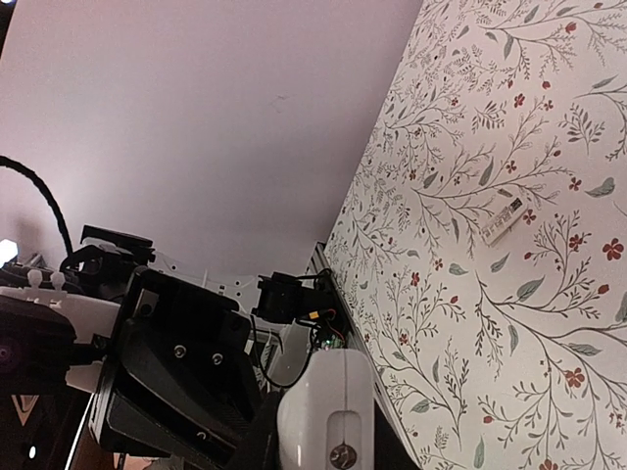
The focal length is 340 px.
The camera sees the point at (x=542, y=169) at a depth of 10.1 in.
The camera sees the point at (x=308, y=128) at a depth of 28.0 in.
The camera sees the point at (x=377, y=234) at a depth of 21.3 in.
